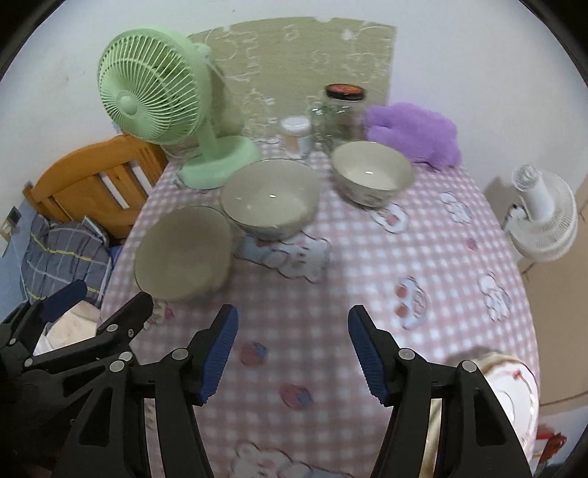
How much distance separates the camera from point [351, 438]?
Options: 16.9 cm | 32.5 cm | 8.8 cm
16.9 cm
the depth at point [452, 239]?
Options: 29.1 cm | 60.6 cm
29.1 cm
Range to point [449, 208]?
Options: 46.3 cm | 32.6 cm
32.6 cm
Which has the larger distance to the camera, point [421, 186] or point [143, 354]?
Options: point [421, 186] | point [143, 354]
point [421, 186]
